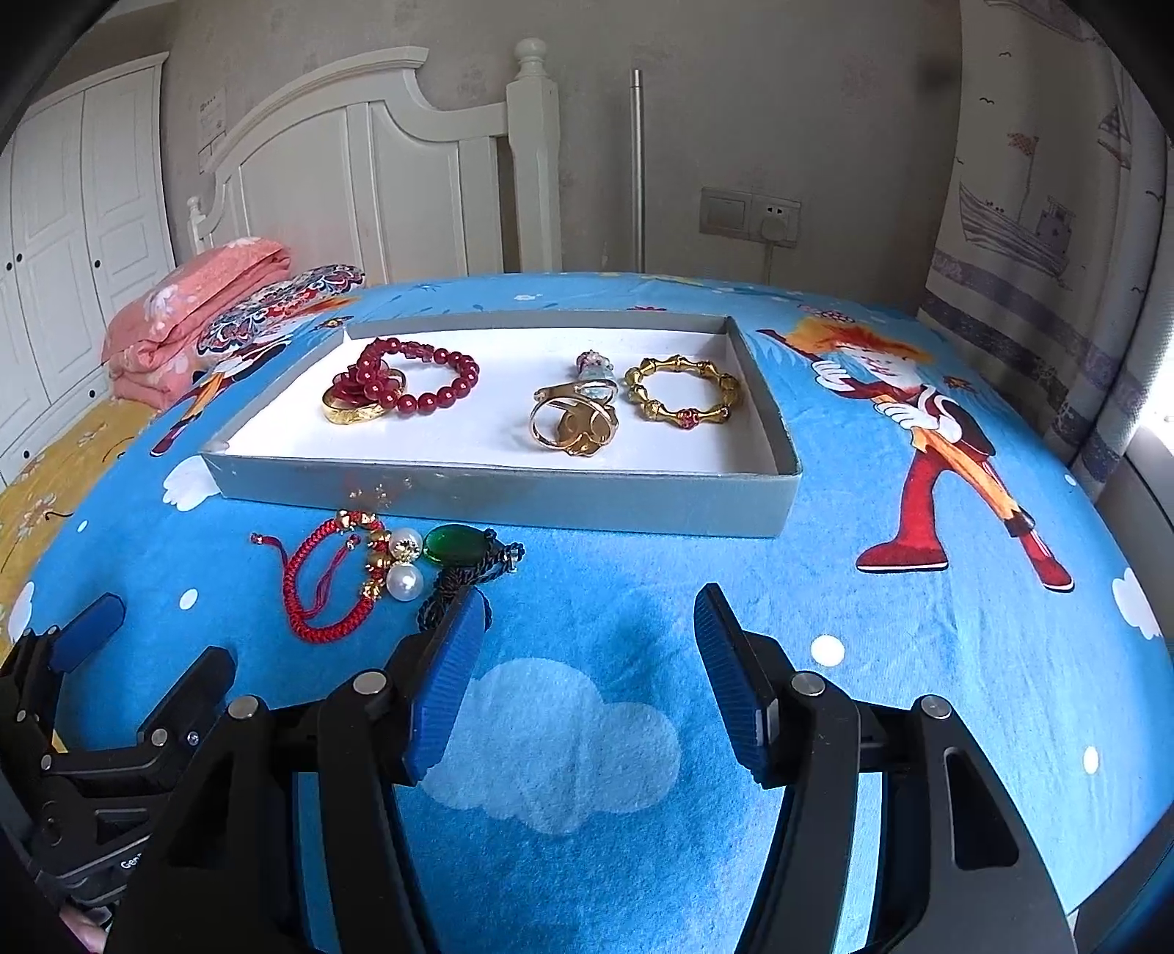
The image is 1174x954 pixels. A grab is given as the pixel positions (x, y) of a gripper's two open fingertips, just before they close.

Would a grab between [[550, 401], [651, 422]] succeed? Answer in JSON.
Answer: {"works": false, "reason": "misses"}

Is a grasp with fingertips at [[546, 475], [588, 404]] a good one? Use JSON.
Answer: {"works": true}

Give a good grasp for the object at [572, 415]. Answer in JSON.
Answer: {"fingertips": [[488, 467], [646, 409]]}

